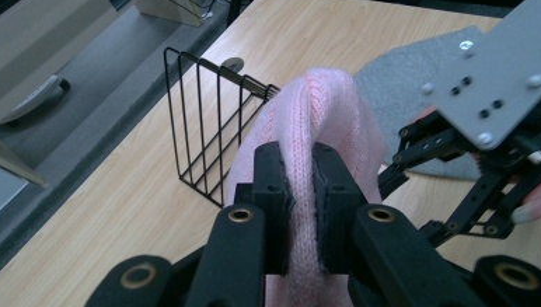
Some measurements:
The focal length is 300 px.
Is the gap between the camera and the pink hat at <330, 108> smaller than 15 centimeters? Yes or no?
Yes.
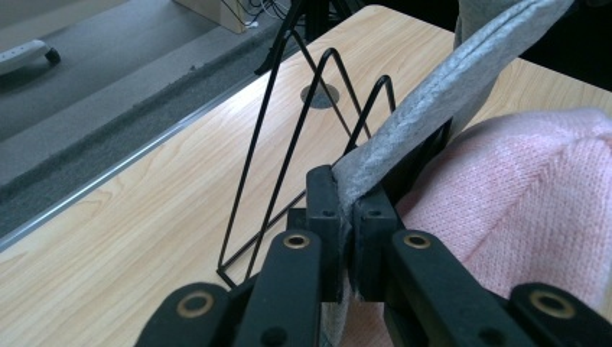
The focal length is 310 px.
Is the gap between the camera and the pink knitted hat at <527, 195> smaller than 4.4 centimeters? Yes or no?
No.
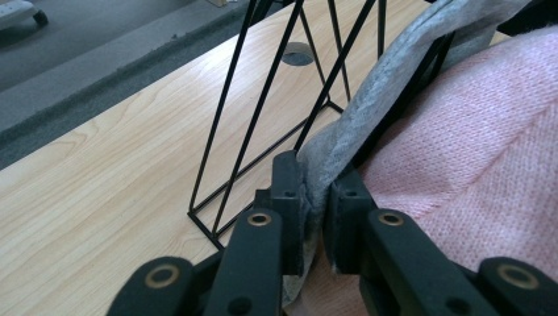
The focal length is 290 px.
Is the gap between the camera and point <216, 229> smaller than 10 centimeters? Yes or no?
No.
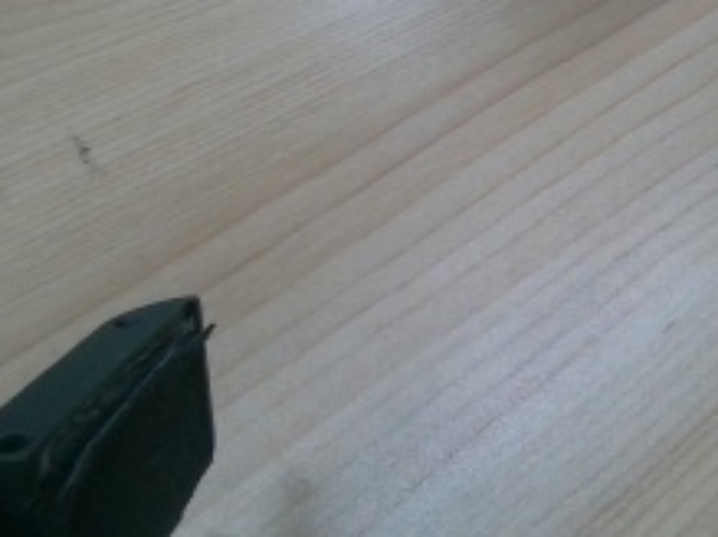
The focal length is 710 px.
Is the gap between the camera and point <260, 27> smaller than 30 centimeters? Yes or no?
Yes.
